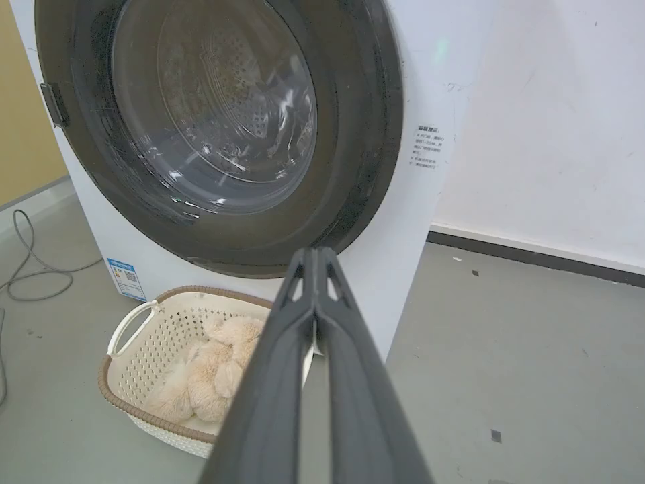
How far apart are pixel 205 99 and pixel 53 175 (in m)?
0.95

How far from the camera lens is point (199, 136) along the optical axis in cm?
49.4

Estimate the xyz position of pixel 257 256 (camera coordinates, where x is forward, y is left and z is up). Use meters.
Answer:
(0.489, 0.098, -0.021)

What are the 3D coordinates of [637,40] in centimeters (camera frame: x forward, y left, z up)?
(64.0, -63.2, 40.3)

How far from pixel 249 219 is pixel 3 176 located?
95.5 cm

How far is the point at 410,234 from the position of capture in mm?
441

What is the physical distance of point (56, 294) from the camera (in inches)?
30.34

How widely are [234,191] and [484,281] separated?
0.73m

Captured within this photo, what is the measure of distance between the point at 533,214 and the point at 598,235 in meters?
0.18

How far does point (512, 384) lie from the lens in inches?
26.53

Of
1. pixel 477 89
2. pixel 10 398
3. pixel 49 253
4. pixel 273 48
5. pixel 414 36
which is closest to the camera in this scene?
pixel 414 36

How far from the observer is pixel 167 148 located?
0.51 meters

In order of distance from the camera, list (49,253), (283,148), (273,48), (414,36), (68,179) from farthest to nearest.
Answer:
(68,179) → (49,253) → (283,148) → (273,48) → (414,36)

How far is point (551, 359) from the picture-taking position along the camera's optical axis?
0.73 metres

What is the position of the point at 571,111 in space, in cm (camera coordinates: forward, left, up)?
(74.1, -55.9, 29.4)

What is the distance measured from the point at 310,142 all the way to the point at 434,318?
560 millimetres

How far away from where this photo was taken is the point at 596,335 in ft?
2.58

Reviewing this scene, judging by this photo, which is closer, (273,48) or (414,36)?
(414,36)

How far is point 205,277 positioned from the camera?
0.61 metres

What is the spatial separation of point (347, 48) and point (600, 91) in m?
0.72

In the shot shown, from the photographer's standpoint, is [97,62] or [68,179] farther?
[68,179]

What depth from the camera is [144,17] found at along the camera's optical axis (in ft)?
1.27

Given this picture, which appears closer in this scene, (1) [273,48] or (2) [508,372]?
(1) [273,48]
